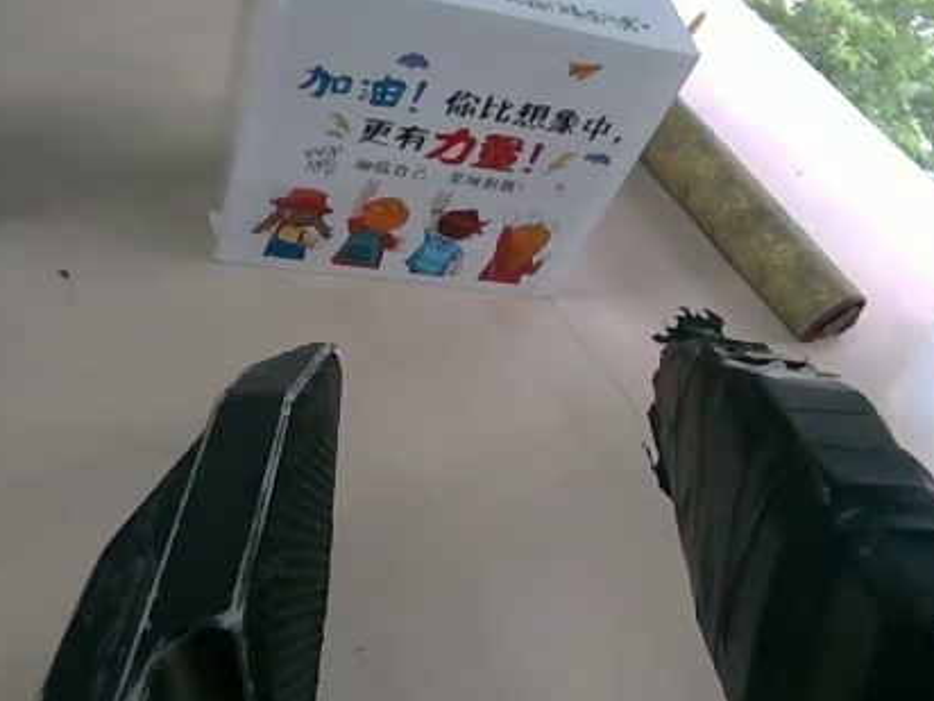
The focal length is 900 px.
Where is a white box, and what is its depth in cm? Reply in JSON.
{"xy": [456, 91], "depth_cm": 35.8}
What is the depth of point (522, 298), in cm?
44.2
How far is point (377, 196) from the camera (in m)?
0.39
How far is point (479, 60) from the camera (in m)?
0.35
